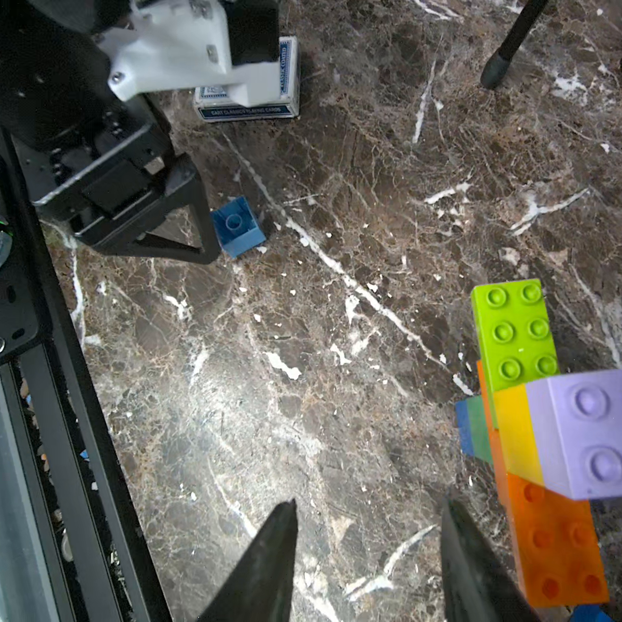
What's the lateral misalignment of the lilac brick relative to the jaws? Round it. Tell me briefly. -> That's 7 cm right.
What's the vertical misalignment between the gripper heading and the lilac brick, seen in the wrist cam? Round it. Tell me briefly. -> Moving 2 cm up aligns it.
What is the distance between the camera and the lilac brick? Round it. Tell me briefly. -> I'd say 10 cm.
